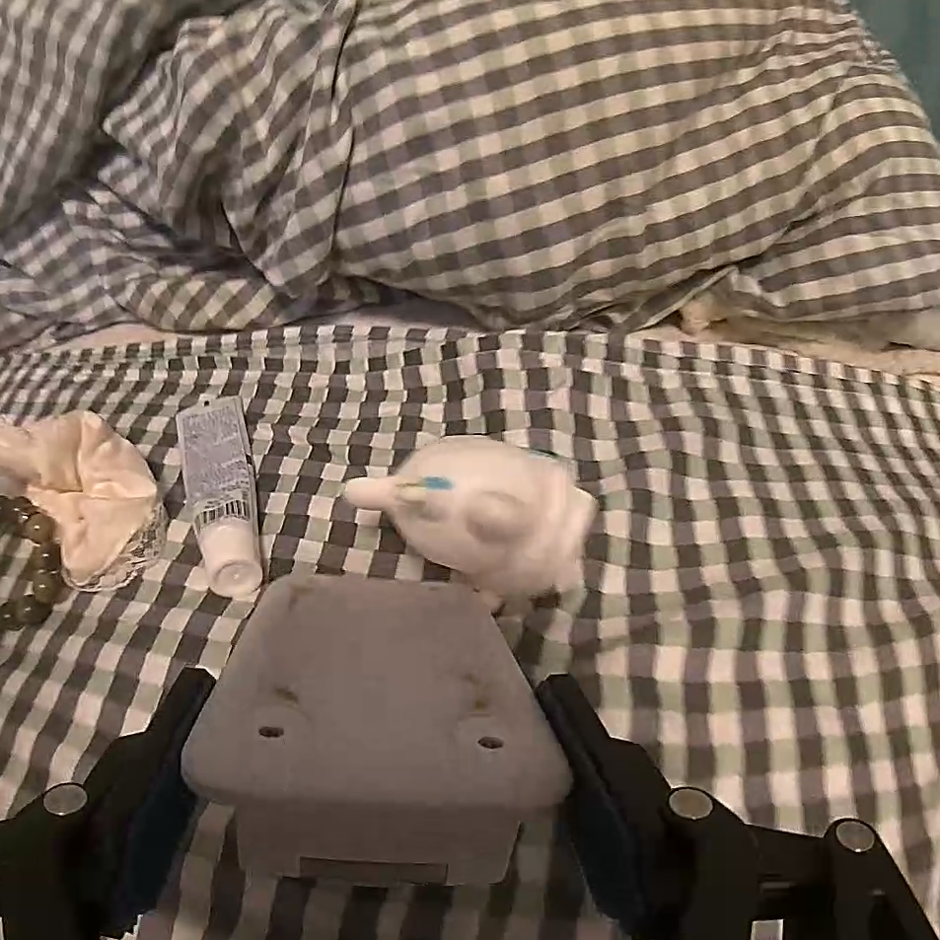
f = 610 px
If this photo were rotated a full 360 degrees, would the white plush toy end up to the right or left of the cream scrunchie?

Right.

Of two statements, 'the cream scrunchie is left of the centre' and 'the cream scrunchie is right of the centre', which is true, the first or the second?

The first.

